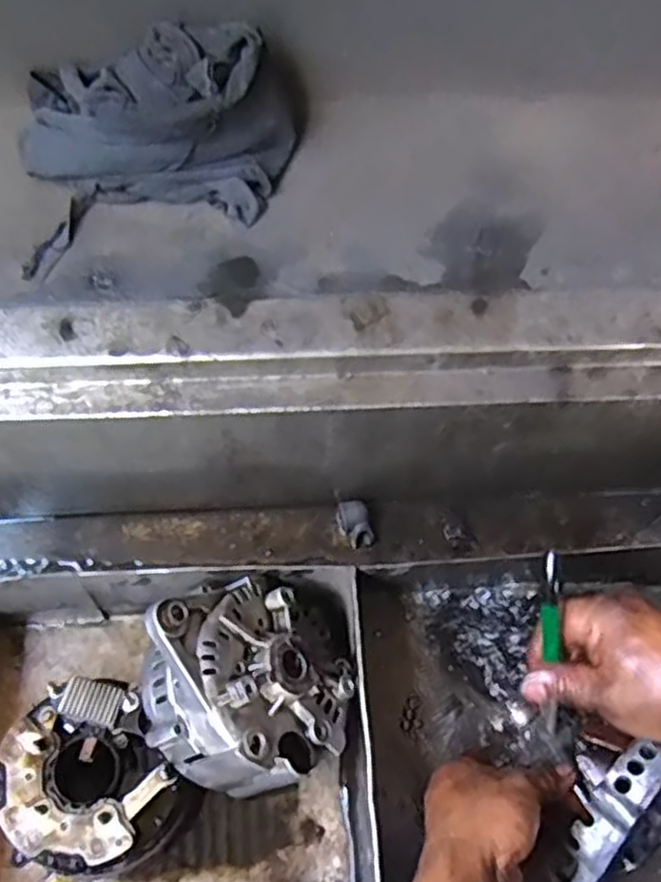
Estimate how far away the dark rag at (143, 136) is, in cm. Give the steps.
Edge pixels: (18, 146), (298, 146)
True size ≈ 20.0 cm
Apparent size = 298 - 18 = 280 px
Focal length ≈ 750 px
Distance = focal length · true size / apparent size = 750 · 20.0 / 280 = 53.6 cm
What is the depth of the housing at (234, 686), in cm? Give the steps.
Edge pixels: (247, 576), (247, 798)
True size ≈ 15.9 cm
Apparent size = 798 - 576 = 222 px
Distance = focal length · true size / apparent size = 750 · 15.9 / 222 = 53.7 cm
